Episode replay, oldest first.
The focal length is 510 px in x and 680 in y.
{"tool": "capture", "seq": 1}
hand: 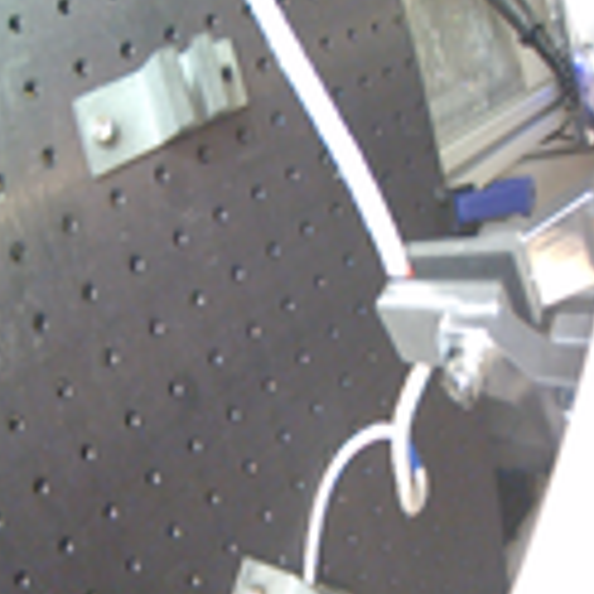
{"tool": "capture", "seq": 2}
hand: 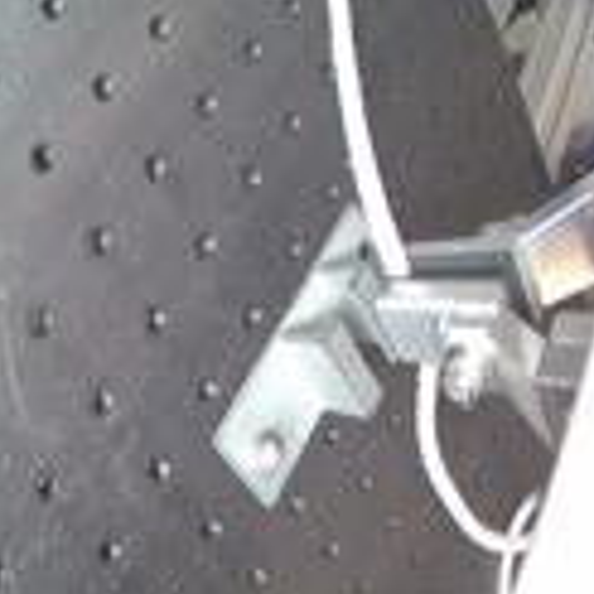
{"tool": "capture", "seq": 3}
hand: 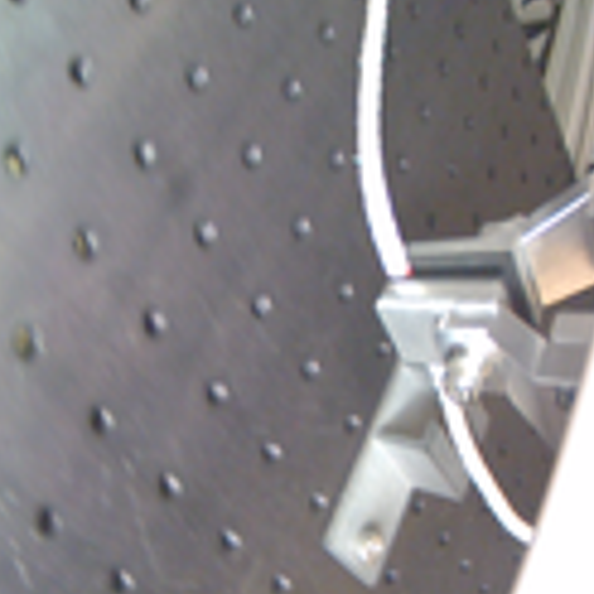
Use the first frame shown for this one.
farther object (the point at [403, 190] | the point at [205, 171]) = point at [403, 190]
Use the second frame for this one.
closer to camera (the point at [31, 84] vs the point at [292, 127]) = point at [31, 84]
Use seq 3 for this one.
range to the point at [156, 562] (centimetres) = 13.4
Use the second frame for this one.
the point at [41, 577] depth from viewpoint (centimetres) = 12.7
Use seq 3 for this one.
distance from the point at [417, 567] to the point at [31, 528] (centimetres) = 15.2
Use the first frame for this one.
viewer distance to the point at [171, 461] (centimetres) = 24.5
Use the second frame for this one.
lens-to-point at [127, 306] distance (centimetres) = 14.5
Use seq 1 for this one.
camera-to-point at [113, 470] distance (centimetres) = 22.7
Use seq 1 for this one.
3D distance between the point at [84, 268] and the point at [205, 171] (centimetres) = 7.1
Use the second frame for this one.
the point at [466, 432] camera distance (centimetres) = 24.5
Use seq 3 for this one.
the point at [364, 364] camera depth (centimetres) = 18.1
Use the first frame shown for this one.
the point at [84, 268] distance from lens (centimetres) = 21.8
